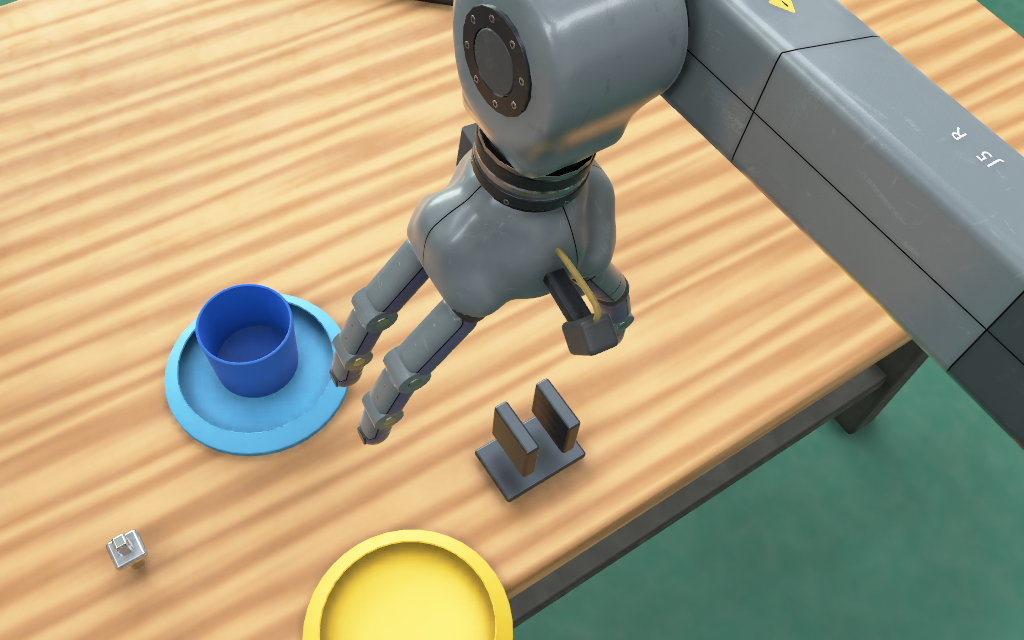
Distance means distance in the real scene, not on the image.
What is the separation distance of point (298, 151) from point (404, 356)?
631mm

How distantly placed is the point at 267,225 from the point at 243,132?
0.14 m

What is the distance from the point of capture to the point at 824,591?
1.67 metres

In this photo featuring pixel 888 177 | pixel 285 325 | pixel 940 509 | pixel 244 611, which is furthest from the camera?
pixel 940 509

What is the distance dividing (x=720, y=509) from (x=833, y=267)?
2.569 feet

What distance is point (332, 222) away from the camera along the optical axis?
41.55 inches

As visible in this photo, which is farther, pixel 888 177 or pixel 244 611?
pixel 244 611

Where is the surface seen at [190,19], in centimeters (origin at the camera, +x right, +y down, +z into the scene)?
(-40.2, -37.6, 120.6)

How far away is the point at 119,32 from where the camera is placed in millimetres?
1187

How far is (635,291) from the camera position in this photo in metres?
1.03

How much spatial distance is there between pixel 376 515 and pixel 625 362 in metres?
0.29

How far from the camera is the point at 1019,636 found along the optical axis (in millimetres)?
1650

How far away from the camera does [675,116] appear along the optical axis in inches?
46.02

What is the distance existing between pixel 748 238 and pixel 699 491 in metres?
0.57

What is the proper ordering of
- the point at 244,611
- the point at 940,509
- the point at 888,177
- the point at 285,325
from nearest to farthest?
1. the point at 888,177
2. the point at 244,611
3. the point at 285,325
4. the point at 940,509

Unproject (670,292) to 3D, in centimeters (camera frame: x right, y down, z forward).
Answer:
(17.0, -2.9, 103.4)

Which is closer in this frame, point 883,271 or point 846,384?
point 883,271

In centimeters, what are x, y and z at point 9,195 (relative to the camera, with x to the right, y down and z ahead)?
(-54.6, -13.5, 104.8)

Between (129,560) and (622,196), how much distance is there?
633 millimetres

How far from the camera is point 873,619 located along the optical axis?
64.96 inches

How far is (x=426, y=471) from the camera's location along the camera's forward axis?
2.988 feet

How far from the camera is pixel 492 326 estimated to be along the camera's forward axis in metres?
1.00

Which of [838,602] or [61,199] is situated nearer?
[61,199]
